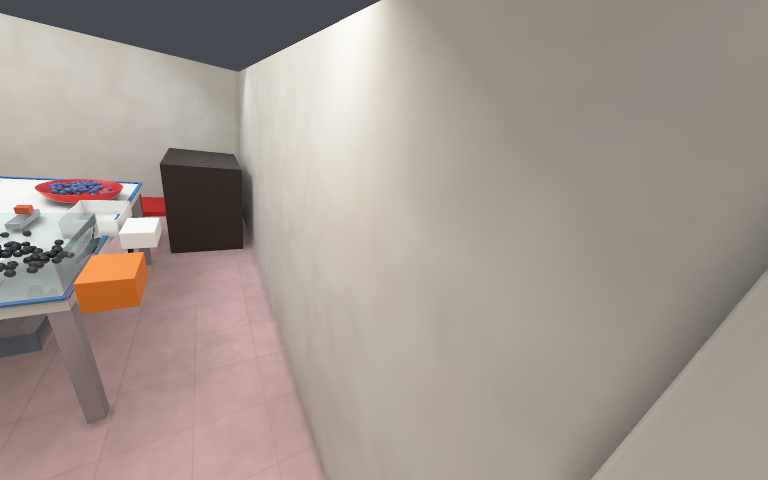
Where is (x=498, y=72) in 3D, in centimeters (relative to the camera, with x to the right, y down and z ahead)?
(18.0, -26.4, 42.4)

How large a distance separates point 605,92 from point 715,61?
0.267 ft

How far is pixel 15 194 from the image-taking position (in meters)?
1.721

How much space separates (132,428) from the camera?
131.6cm

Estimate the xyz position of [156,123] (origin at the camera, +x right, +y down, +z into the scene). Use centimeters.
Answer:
(-266.4, -136.4, 315.0)

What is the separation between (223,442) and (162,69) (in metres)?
3.732

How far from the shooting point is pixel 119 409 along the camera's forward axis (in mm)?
1380

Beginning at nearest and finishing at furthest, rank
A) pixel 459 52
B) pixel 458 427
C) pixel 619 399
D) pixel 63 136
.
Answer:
pixel 619 399, pixel 459 52, pixel 458 427, pixel 63 136

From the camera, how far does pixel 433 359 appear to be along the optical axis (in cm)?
59.2

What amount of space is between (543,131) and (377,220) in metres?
0.463

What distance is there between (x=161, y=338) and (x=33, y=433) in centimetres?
62.9

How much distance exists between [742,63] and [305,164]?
4.162 feet

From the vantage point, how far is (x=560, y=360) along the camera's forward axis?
371mm

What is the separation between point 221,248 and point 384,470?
2.862 m

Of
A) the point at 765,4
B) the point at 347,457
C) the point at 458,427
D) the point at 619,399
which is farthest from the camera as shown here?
the point at 347,457

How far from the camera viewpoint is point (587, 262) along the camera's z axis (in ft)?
1.107

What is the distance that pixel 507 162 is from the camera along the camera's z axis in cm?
42.0

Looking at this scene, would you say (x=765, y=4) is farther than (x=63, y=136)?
No

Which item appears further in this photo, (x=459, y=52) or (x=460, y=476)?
(x=460, y=476)

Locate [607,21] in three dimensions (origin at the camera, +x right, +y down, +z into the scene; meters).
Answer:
(0.255, -0.250, 0.307)

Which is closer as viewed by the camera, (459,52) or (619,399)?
(619,399)

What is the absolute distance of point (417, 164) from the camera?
599mm

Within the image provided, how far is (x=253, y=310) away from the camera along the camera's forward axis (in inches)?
86.90
